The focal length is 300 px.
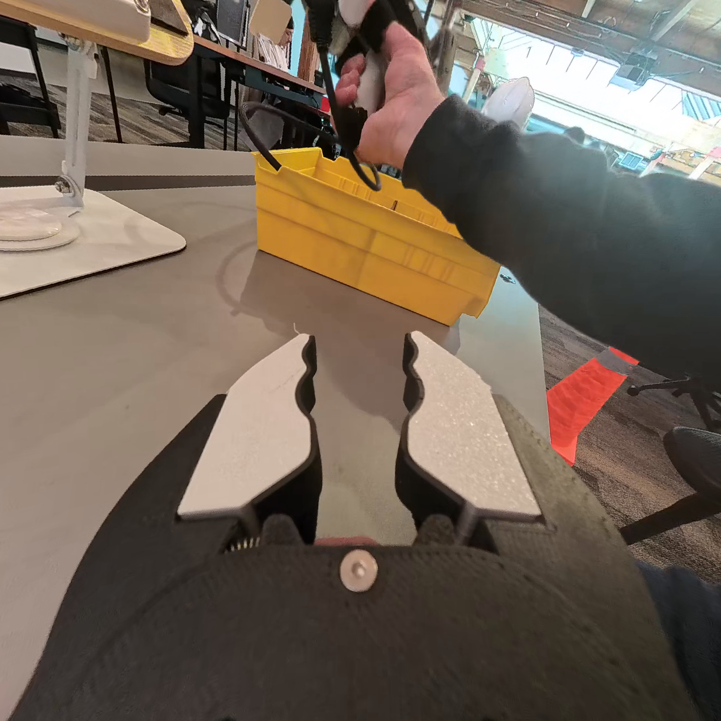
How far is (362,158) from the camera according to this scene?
32.5cm

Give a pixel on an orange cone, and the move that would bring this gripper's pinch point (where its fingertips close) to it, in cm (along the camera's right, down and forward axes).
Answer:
[585, 394], offset (90.2, 14.5, 107.0)

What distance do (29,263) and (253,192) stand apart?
38.3 cm

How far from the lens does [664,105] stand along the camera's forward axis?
4959 millimetres

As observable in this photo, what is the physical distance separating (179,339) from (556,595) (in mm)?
256

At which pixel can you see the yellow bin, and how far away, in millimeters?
[362,249], 343 millimeters

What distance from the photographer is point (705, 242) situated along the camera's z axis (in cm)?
21.4

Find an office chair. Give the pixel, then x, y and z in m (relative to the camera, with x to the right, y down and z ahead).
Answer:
(694, 460), at (0.249, 0.075, 0.226)

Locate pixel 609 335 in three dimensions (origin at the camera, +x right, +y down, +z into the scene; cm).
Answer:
(21.8, -2.2, 26.5)

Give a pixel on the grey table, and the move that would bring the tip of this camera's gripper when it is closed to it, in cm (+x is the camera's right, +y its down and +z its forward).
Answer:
[117, 351], offset (-16.6, 0.4, 6.3)

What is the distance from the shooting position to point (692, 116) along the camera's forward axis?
486.8 cm

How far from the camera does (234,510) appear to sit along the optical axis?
62 millimetres

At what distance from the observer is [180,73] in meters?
2.298

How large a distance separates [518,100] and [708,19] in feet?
18.532

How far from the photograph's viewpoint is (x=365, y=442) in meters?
0.213

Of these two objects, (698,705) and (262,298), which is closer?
(698,705)

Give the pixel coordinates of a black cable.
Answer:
(261, 146)

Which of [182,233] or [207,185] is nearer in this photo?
[182,233]

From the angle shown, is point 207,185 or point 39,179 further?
point 207,185

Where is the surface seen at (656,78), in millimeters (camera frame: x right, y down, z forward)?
(4685, -4471, 4793)

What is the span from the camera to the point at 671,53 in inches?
177.98

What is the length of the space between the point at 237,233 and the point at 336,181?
194mm
